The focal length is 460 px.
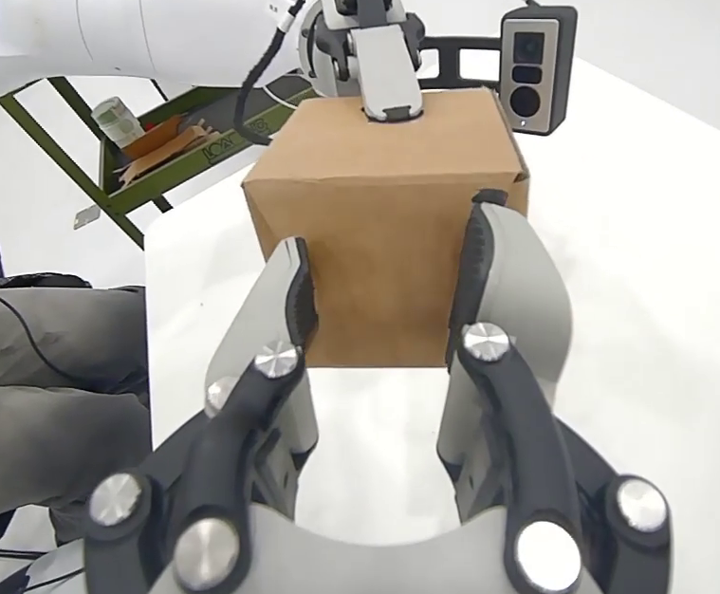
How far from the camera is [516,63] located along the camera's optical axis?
230 mm

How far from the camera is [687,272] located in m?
0.331

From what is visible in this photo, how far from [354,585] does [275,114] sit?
955 mm

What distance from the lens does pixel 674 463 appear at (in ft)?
0.901

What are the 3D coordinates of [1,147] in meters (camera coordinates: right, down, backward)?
(-1.896, -0.782, -2.366)

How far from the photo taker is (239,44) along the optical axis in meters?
0.301

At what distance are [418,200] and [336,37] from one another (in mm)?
109

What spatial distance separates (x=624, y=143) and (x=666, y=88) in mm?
1052

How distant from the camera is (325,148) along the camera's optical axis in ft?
0.474

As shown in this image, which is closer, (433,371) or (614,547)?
(614,547)

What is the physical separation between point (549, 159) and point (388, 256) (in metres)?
0.374

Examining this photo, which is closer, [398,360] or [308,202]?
[308,202]

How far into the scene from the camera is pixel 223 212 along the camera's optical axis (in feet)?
1.872

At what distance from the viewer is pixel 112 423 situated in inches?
25.83

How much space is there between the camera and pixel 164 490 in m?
0.079

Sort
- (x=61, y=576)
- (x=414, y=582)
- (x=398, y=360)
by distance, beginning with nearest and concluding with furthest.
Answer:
1. (x=414, y=582)
2. (x=398, y=360)
3. (x=61, y=576)

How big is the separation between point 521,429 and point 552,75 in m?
0.222

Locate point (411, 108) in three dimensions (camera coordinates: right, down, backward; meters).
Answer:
(0.017, -0.068, -0.156)

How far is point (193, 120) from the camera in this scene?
3.348ft

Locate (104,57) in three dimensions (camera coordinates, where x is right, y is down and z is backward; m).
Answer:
(-0.189, -0.175, -0.320)

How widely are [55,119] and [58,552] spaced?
229.8 centimetres

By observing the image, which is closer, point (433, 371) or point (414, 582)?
point (414, 582)

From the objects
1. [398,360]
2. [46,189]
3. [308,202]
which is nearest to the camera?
[308,202]
